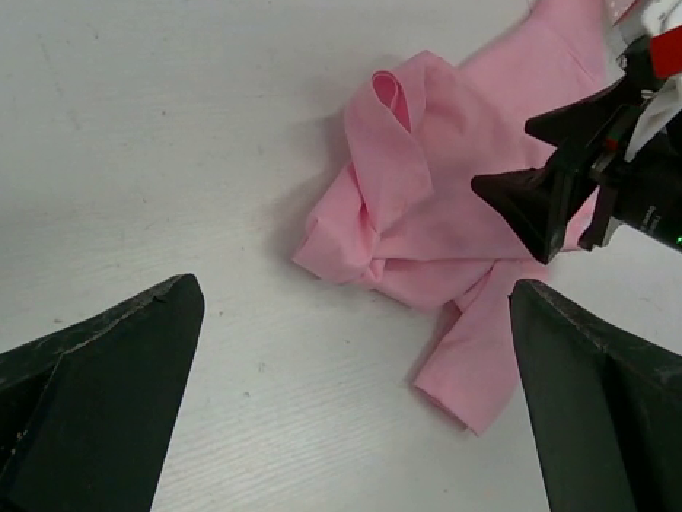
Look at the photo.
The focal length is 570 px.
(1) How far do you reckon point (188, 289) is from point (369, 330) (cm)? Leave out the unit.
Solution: 29.2
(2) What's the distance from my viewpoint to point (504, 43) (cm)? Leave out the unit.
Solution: 54.3
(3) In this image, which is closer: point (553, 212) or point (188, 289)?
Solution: point (188, 289)
